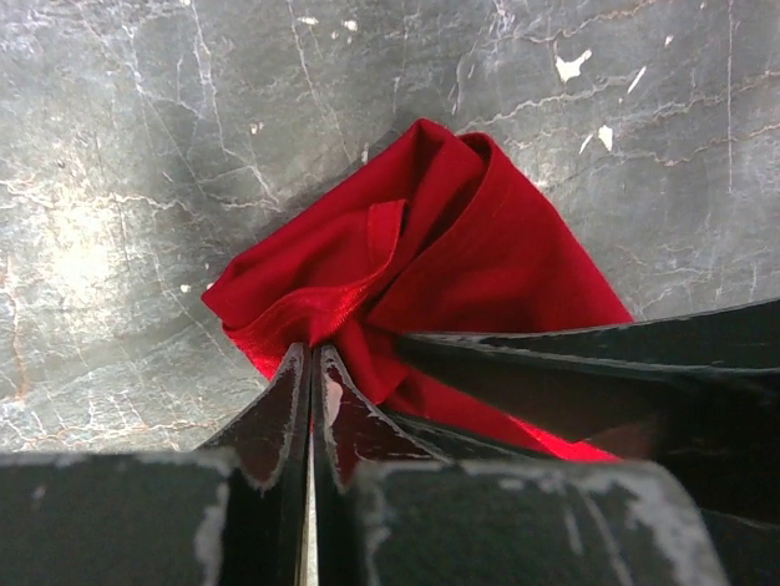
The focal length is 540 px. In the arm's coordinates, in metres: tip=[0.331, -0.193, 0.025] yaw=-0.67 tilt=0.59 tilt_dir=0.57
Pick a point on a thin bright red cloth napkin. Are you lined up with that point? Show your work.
Thin bright red cloth napkin: at (432, 248)
Going straight down, the gripper lands at: (302, 335)
Gap right in the image ≈ 0.035 m
Gap up in the image ≈ 0.028 m
Image right, in the arm's axes = (cos(yaw), sin(yaw)) = (cos(-0.67), sin(-0.67)) = (0.784, -0.621)
Image up, in the arm's axes = (-sin(yaw), cos(yaw)) = (0.621, 0.784)
Move = gap right · image right + gap up · image up = 0.035 · (0.784, -0.621) + 0.028 · (0.621, 0.784) = (0.045, 0.000) m
New position = tip + move = (0.331, -0.193) + (0.045, 0.000) = (0.376, -0.193) m
Distance to move = √(0.045² + 0.000²) = 0.045 m
Lined up (within 0.02 m)? 0.045 ≥ 0.02, so no
